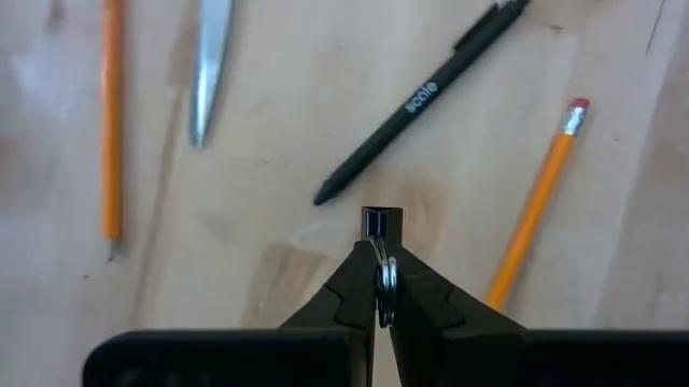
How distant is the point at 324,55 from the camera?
0.173m

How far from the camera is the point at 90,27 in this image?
17.1 cm

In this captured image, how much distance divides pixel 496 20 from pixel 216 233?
17.4 cm

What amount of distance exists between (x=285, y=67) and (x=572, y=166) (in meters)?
0.154

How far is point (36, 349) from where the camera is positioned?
0.175 metres

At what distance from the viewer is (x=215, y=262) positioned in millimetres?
176

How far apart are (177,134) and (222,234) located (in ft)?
0.179

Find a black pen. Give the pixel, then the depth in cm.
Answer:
(423, 99), 17.0 cm

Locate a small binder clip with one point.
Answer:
(379, 224)

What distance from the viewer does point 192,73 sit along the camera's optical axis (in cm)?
17.2

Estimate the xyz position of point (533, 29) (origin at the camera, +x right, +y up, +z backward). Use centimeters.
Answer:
(9.4, 8.5, -17.5)

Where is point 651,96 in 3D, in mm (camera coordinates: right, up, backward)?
(157, 52, -178)

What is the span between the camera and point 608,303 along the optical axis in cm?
18.0

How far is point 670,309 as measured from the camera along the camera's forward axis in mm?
181

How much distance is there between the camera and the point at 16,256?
17.3 cm

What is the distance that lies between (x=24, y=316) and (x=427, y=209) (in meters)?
0.211
